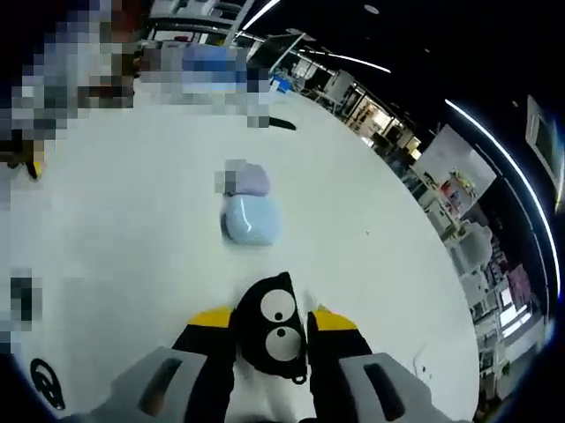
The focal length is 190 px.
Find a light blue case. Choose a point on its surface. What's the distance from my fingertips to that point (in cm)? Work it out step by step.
Where the fingertips would meet: at (291, 299), depth: about 12.8 cm
Light blue case: at (252, 216), depth: about 15.7 cm
Ahead = object depth - fingertip depth = 15.7 - 12.8 = 2.9 cm
Right of the fingertips: about -3.1 cm
Down from the fingertips: about -6.1 cm
Total distance = sqrt(ahead^2 + right^2 + down^2) = sqrt(2.9^2 + (-3.1)^2 + (-6.1)^2) = 7.4 cm
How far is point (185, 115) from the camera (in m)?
0.272
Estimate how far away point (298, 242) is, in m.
0.192
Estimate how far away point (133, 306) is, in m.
0.090
